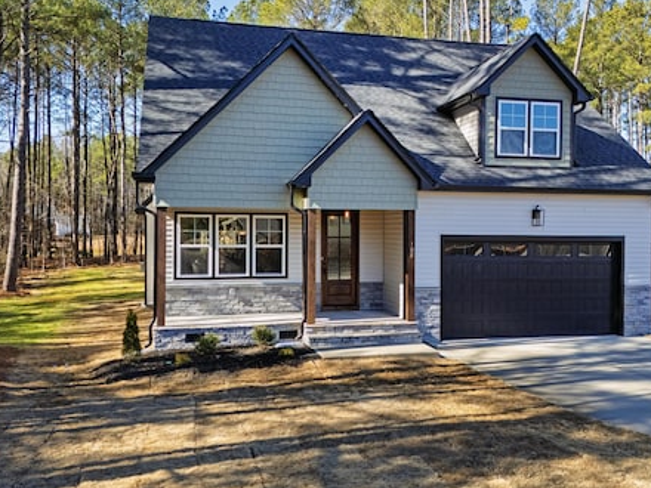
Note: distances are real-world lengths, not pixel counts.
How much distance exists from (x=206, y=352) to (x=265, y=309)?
78.5 inches

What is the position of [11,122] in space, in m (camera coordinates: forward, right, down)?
(31.67, -16.96, -6.62)

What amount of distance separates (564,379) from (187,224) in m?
7.77

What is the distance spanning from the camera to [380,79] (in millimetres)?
14593

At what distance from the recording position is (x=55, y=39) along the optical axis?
2589 centimetres

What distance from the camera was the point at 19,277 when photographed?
2623cm

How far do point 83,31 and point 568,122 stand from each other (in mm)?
21505

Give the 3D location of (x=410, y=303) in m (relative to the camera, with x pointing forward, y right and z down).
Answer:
(11.49, 1.75, 1.23)

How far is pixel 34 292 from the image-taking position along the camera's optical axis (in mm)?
21740

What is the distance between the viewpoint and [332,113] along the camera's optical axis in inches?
472

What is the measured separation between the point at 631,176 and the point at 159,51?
11.7 m

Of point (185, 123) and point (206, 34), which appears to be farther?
point (206, 34)

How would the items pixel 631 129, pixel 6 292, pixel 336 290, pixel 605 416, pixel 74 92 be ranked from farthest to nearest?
pixel 631 129
pixel 74 92
pixel 6 292
pixel 336 290
pixel 605 416

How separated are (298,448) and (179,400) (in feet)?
8.84

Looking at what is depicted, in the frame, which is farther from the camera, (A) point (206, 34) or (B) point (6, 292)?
(B) point (6, 292)

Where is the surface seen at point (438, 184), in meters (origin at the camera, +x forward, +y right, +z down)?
(11.33, 2.30, -1.22)

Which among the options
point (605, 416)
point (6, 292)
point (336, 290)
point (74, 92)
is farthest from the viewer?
point (74, 92)

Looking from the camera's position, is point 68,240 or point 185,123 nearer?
point 185,123

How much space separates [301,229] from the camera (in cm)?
1234

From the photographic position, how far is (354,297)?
13.1 metres

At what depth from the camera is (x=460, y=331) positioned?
12.1m

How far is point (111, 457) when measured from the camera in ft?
20.0

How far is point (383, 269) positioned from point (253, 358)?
417 cm
